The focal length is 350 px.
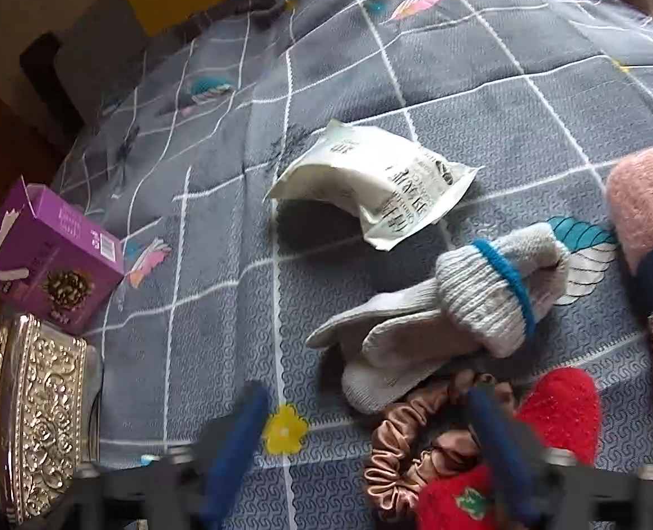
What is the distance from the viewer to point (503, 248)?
0.118 m

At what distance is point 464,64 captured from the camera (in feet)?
0.788

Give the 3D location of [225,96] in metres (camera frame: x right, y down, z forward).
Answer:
(-0.151, -0.245, 0.443)

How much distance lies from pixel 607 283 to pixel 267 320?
19.4 centimetres

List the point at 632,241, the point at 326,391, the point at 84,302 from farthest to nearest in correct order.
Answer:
the point at 84,302 > the point at 326,391 > the point at 632,241

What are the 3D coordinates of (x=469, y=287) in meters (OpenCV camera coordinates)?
(0.052, 0.008, 0.119)

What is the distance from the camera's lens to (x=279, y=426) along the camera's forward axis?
172 millimetres

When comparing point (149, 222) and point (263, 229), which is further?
point (149, 222)

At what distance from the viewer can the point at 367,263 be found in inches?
7.78

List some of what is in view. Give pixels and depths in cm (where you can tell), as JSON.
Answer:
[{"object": "blue band", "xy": [510, 278]}, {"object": "red sock", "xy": [481, 519], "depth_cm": 8.2}, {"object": "purple carton", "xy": [50, 261]}, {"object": "embossed silver box", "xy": [36, 413]}, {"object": "white soft packet", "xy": [374, 183], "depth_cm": 17.4}, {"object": "brown satin scrunchie", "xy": [413, 458], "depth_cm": 12.9}]

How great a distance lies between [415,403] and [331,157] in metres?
0.136

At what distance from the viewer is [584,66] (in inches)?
7.43

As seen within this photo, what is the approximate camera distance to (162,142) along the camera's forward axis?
1.437ft

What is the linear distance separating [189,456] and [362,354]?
3.60 inches

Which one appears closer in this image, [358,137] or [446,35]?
[358,137]

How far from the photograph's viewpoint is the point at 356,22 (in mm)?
321

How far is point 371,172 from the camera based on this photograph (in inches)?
6.97

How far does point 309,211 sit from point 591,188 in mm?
183
